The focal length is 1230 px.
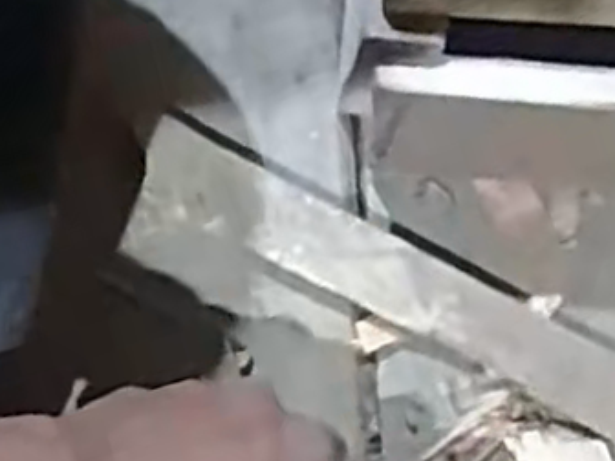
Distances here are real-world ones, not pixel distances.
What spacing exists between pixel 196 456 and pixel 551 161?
20.0 cm

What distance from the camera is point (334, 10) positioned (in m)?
0.53

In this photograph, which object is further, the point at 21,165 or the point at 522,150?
the point at 522,150

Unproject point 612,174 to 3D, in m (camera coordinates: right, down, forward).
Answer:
(0.123, -0.023, 0.502)

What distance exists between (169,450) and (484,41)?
175mm

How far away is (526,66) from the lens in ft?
1.40

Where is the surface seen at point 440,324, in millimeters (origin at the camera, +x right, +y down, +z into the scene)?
(53, 37, 490)

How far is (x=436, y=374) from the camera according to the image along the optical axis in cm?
49.8

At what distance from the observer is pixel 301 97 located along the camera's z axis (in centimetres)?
51.8

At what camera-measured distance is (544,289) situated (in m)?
0.51

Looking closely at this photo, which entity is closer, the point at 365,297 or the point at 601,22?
the point at 601,22

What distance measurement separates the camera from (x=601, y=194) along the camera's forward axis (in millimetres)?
505

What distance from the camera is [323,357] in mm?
498

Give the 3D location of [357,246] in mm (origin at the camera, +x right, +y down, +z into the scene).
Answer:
(20, 6, 492)

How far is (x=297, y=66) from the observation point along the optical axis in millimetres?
520

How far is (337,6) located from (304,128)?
0.181ft

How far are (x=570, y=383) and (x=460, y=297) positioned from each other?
0.05 m

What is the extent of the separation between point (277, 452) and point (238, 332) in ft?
0.30

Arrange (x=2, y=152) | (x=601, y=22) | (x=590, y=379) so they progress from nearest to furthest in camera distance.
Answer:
(x=2, y=152) < (x=601, y=22) < (x=590, y=379)

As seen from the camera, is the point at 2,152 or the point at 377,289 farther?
the point at 377,289

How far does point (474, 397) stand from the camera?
495 mm

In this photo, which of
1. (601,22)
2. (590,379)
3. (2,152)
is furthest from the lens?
(590,379)

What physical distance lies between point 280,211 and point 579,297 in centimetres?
12.7
